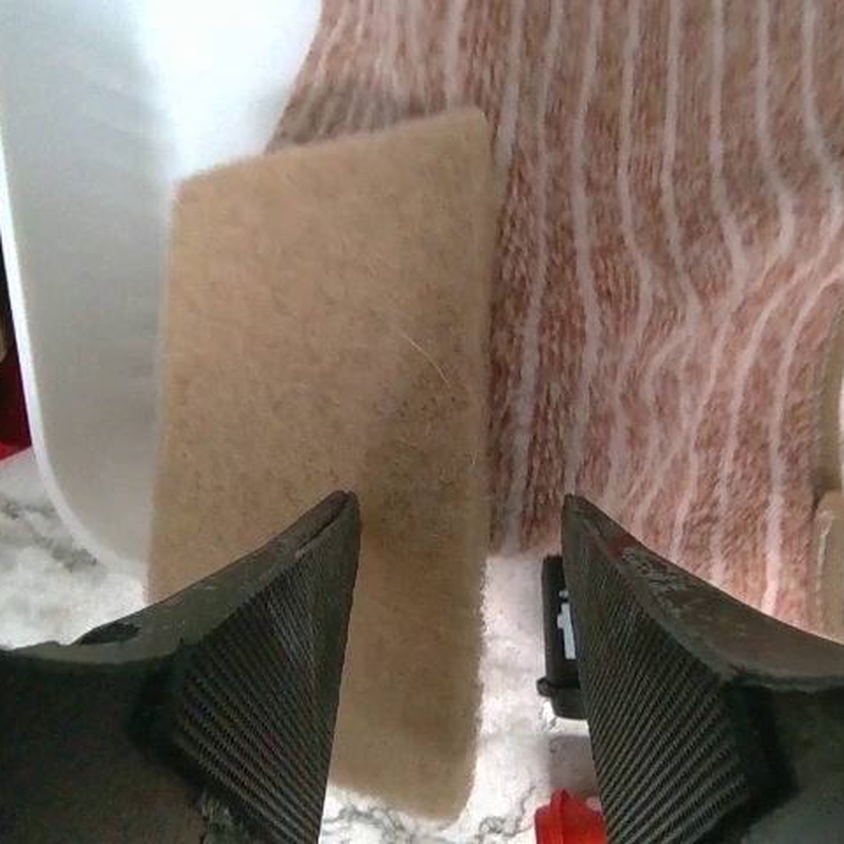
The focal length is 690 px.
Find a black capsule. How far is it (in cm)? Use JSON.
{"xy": [554, 633], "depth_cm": 19.1}
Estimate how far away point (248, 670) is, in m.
0.08
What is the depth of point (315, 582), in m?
0.11
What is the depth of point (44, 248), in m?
0.22
